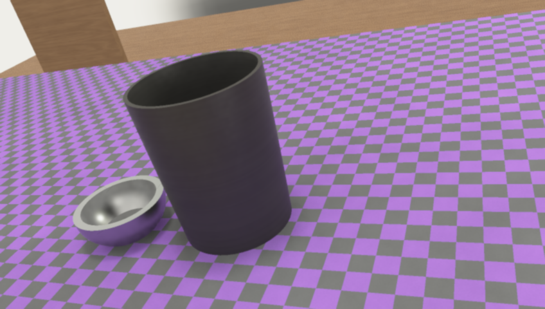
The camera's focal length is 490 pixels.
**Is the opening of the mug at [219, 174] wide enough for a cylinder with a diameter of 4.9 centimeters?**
yes

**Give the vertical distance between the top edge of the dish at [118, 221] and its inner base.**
1.9 centimeters

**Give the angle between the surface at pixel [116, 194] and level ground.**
78 deg

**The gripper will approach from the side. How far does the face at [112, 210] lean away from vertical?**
36 deg

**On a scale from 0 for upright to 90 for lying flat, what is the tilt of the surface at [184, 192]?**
3 deg

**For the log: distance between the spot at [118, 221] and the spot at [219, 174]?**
8.7 centimeters

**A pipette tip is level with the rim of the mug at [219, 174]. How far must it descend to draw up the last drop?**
8.9 centimeters

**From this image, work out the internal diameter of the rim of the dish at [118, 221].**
5.1 centimeters

